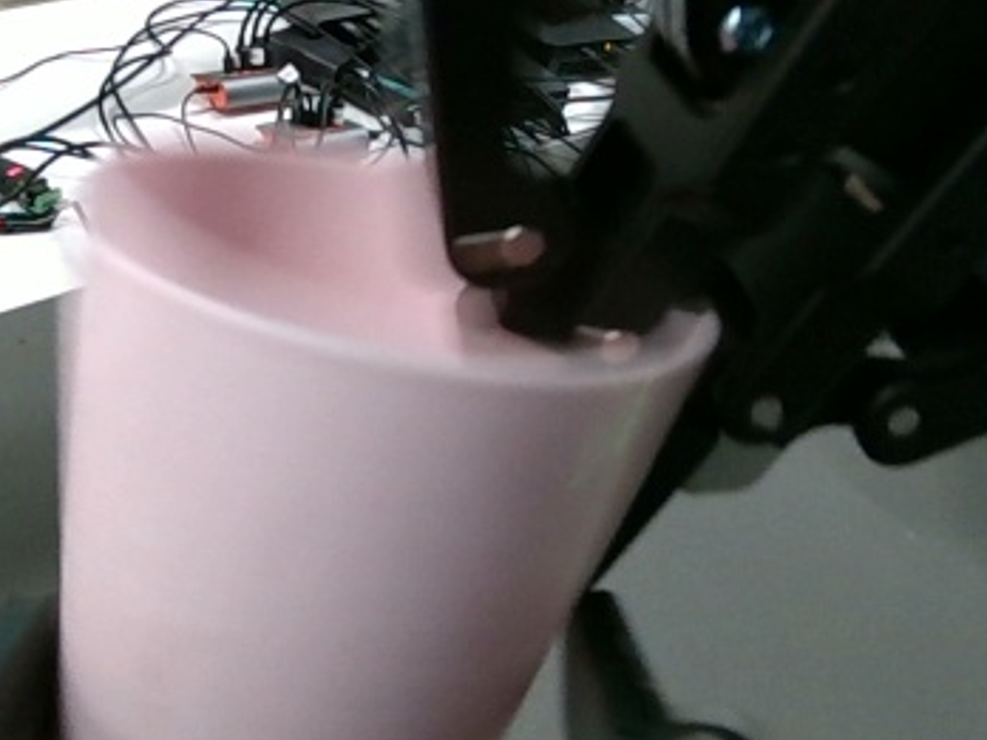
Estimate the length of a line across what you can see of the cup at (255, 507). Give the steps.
Physical span ≈ 6.3 cm
Opposite edges: (62, 406), (542, 658)
Span in the image = √((542 - 62)² + (658 - 406)²) = 542 px
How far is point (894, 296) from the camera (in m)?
0.123
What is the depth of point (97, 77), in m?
1.063
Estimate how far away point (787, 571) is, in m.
0.749
